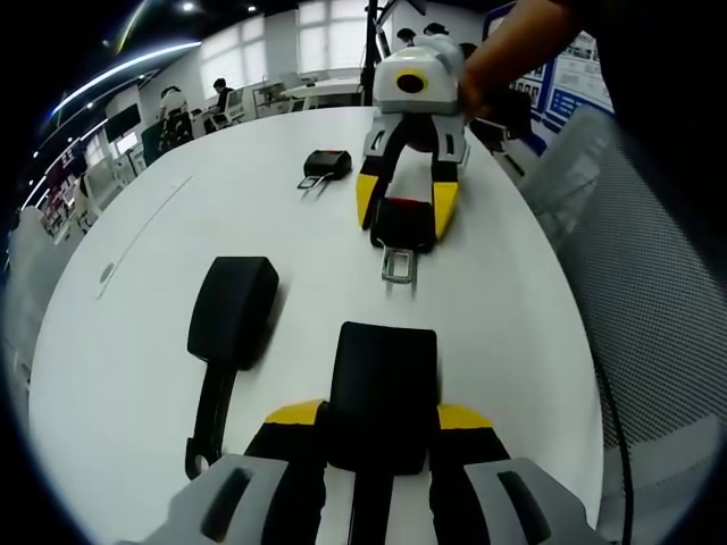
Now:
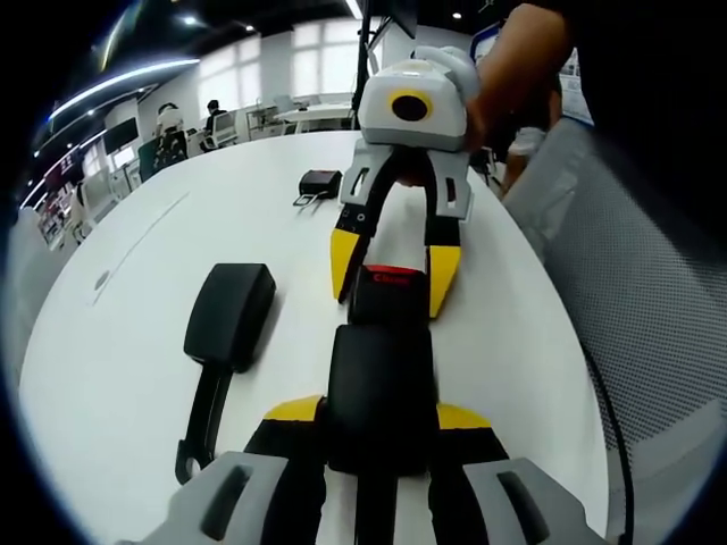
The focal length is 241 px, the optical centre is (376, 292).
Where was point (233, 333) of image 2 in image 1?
[235, 331]
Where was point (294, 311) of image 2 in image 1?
[298, 304]
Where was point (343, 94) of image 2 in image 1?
[352, 69]
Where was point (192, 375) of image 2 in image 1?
[197, 371]
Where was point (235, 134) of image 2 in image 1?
[242, 112]
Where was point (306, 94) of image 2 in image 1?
[313, 70]
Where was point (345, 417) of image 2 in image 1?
[347, 419]
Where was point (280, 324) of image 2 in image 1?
[283, 317]
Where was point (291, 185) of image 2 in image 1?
[296, 167]
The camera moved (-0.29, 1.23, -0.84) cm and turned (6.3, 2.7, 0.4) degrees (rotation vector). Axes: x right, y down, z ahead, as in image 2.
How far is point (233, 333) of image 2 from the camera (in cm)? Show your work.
In image 1: (235, 331)
Lens distortion: too large to triangulate
Depth: about 12.3 cm
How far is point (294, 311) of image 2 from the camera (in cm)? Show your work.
In image 1: (298, 304)
Lens distortion: small
Without the rotation = (298, 304) rotated by (-6.3, -2.7, -0.4) degrees = (284, 332)
Parallax in y = 332 - 311 = 21 px
Pixels from centre = 332 - 292 = 40 px
Depth = (focal length * move down - pixels from centre * move ahead) / parallax = (241 * 1.23 - 40 * (-0.84)) / 21 = (296.43 - (-33.6)) / 21 = 330.03 / 21 = 15.7 cm
